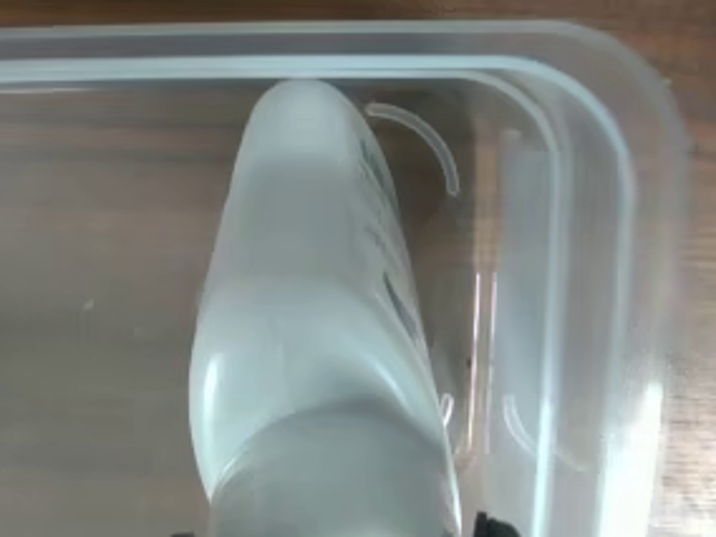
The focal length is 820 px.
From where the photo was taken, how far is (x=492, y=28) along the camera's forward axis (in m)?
0.203

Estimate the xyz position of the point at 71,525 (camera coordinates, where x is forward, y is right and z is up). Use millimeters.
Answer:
(241, -87, -78)

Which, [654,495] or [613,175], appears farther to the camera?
[654,495]

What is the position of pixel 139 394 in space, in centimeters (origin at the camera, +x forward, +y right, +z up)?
(23.0, -6.3, -3.6)

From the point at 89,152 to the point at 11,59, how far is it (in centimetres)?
3.1

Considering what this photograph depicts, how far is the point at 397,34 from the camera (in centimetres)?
20.4

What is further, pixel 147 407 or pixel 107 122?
pixel 147 407

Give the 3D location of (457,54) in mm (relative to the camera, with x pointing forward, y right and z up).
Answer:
(205, 24, 53)

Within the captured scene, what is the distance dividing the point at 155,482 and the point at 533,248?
0.417 feet

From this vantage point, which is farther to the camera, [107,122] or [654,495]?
[654,495]

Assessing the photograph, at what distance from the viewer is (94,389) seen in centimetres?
22.9

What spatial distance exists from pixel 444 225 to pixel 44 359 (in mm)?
119

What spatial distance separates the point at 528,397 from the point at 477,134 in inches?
2.90

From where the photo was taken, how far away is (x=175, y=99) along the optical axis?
0.684 ft

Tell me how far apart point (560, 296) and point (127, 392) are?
12.3cm

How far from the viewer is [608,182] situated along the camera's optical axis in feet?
0.699

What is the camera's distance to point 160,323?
224 millimetres

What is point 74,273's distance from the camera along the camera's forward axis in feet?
0.724

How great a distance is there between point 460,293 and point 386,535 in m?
0.140

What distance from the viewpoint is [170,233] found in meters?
0.217

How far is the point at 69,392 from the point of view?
0.753 ft
